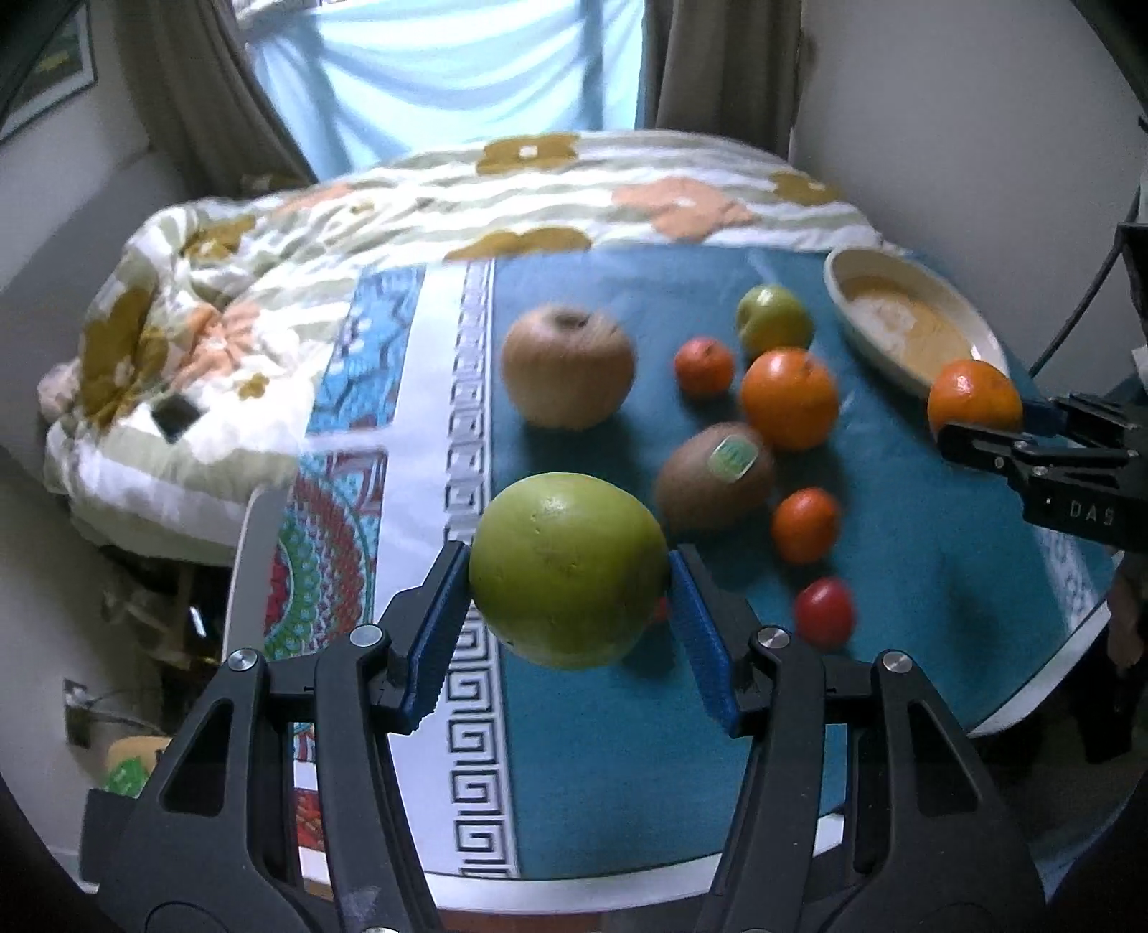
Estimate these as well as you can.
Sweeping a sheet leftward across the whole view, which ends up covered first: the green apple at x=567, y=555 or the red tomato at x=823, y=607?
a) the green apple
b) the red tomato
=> b
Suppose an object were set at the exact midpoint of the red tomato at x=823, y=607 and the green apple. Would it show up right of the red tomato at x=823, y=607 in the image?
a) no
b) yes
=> a
